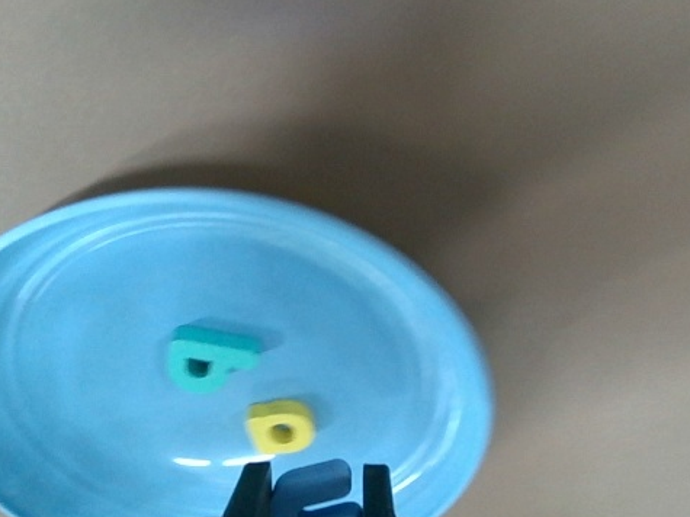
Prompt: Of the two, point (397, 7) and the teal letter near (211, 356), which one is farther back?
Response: The teal letter near (211, 356) sits farther back.

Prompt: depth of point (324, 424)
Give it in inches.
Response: Roughly 8.7 in.

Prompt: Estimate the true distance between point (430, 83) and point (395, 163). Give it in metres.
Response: It's about 0.026 m.

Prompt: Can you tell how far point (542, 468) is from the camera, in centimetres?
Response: I'd estimate 25.1 cm.

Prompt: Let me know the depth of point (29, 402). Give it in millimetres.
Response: I'd say 208 mm.

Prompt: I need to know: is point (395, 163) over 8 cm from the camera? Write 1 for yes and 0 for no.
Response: 1

